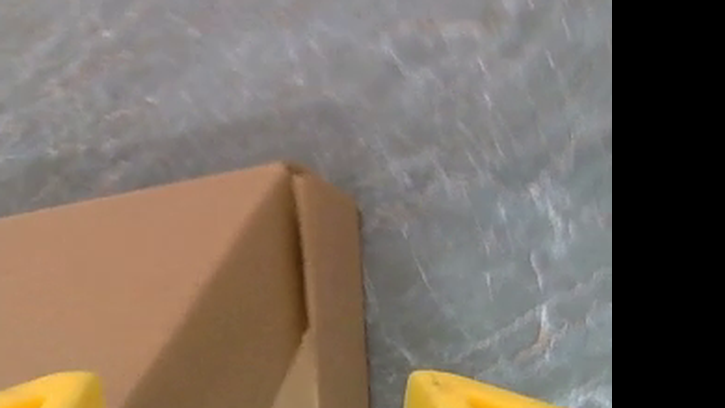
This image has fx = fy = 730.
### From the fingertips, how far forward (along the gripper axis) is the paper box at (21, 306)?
5.2 in

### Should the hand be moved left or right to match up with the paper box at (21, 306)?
left

